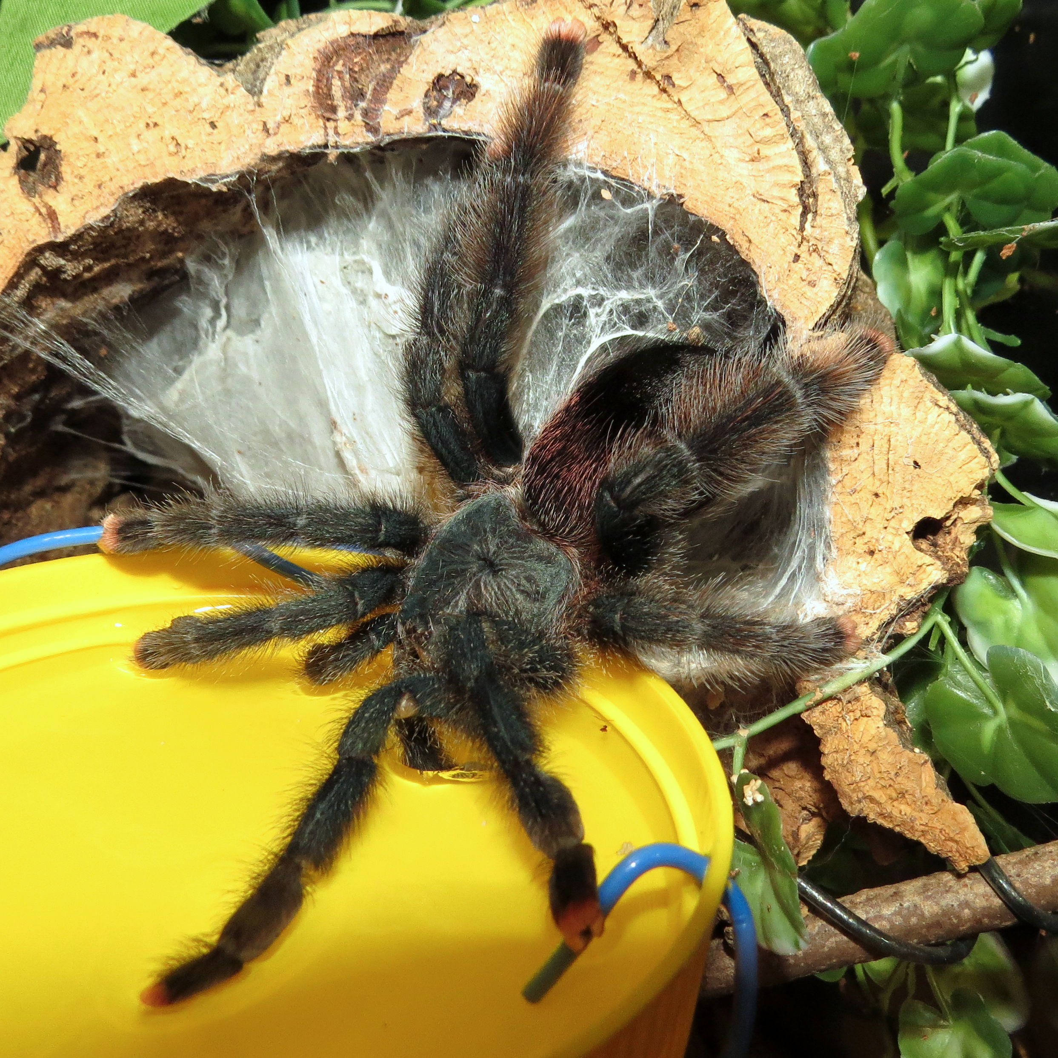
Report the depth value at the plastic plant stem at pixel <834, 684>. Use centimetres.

13.7

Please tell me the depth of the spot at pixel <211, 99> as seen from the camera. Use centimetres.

13.8

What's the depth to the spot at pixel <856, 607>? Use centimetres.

13.6

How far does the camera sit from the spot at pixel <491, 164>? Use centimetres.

14.2

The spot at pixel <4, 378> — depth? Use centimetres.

15.0

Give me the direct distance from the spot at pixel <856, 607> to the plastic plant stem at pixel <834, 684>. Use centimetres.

1.0

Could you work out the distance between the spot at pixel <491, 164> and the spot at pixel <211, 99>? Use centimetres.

3.5

